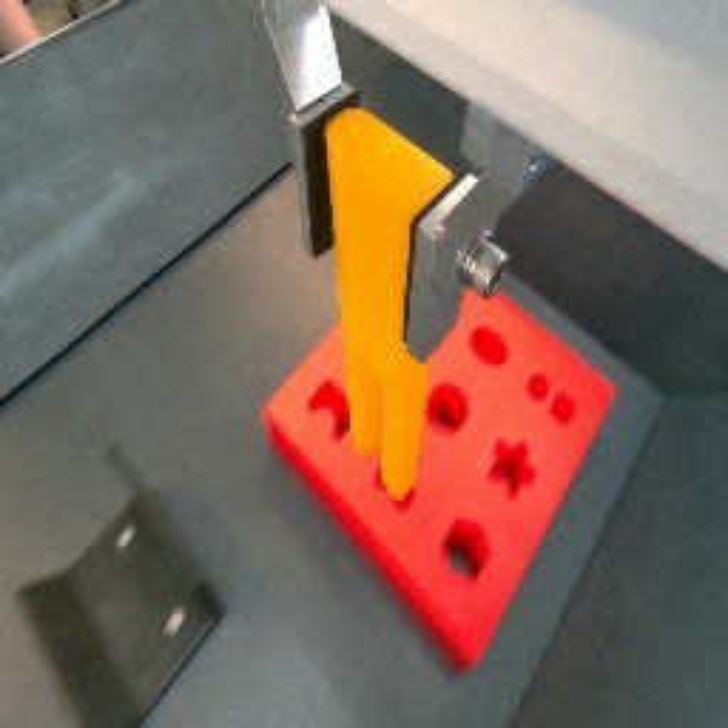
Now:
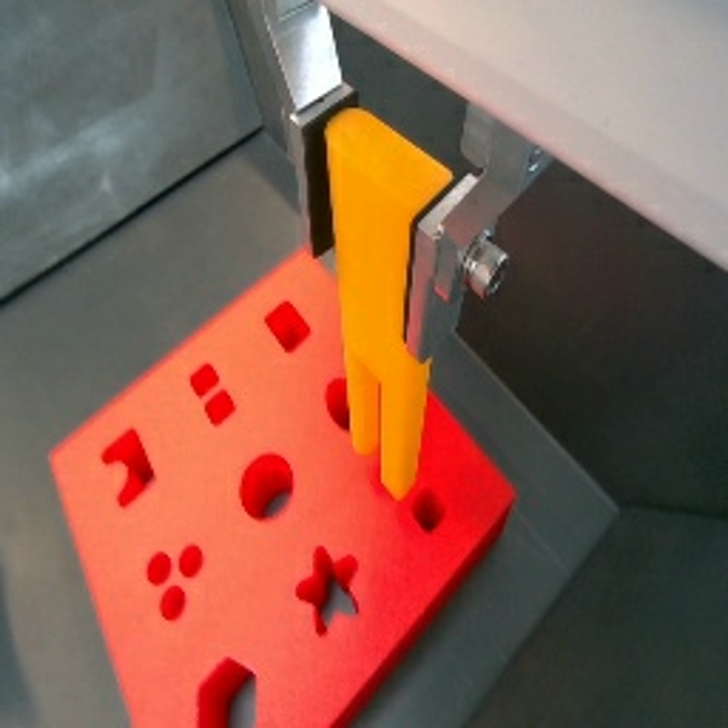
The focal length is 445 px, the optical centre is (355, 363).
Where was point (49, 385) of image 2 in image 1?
[203, 362]
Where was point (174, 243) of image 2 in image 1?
[279, 234]
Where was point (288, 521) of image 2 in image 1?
[470, 429]
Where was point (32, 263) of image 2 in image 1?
[155, 259]
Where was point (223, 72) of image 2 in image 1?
hidden
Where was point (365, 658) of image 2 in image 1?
[547, 504]
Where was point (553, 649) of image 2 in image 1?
[647, 487]
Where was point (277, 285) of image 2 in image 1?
hidden
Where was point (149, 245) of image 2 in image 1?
[256, 238]
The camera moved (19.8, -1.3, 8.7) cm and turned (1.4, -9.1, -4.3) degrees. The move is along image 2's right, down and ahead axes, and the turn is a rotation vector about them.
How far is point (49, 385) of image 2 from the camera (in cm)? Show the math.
In image 1: (203, 362)
Lens distortion: small
With the camera's turn undone = (203, 362) rotated by (-1.4, 9.1, 4.3) degrees = (278, 364)
Disparity in x = 278 - 49 = 229 px
Pixels from centre = 278 - 355 = -77 px
Depth = (focal length * move right - pixels from centre * move ahead) / disparity = (445 * 19.8 - (-77) * 8.7) / 229 = (8811 - (-669.9)) / 229 = 9480.9 / 229 = 41.4 cm
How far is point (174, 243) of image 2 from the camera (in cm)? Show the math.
In image 1: (279, 234)
Lens distortion: small, but non-square pixels can throw off triangulation
Estimated depth: about 47.8 cm
